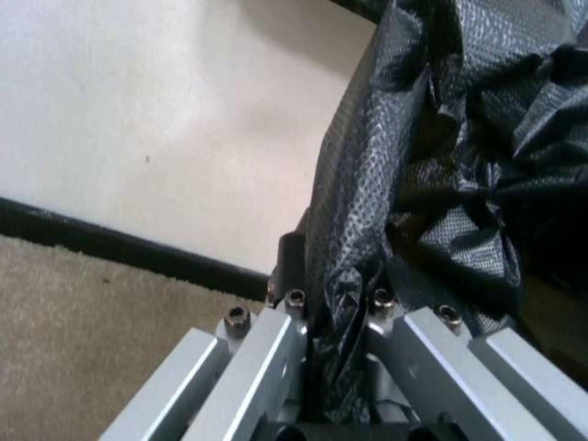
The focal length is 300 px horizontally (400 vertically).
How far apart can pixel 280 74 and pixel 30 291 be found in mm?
401

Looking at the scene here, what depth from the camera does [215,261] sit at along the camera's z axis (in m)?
0.506

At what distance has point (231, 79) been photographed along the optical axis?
14.03 inches

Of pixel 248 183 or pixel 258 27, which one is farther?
pixel 248 183

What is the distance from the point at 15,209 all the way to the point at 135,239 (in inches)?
6.09

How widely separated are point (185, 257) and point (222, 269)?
0.202 ft

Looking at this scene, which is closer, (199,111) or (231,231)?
(199,111)

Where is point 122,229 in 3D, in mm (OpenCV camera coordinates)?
(-262, 9, 456)

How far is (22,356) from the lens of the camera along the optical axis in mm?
363

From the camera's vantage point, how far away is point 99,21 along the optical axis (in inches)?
12.28

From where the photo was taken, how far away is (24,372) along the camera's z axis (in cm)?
35.6

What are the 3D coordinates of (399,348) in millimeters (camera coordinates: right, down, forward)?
(32, 29, 91)

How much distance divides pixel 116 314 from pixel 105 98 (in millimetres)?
229

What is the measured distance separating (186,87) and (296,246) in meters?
0.290

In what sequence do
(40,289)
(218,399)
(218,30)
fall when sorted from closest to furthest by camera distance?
(218,399) < (218,30) < (40,289)

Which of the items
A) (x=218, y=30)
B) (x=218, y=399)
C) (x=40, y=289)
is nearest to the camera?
(x=218, y=399)

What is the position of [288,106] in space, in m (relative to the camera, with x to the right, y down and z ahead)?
(-0.008, -0.109, 0.381)

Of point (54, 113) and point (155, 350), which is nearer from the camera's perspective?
point (54, 113)

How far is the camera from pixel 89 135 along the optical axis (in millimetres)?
375

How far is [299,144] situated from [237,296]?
249 mm

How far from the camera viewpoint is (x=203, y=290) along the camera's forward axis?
1.694 feet

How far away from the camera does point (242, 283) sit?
532 millimetres

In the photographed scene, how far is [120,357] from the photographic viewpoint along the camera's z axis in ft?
1.337
